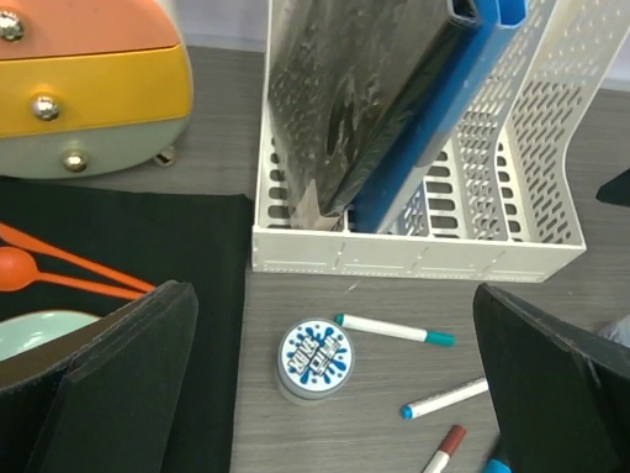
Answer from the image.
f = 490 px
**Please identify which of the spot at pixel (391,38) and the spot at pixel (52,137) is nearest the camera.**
The spot at pixel (391,38).

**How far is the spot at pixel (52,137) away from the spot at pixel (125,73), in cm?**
9.9 centimeters.

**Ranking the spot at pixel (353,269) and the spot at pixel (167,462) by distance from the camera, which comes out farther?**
The spot at pixel (353,269).

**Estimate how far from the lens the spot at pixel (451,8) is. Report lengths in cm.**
25.2 centimeters.

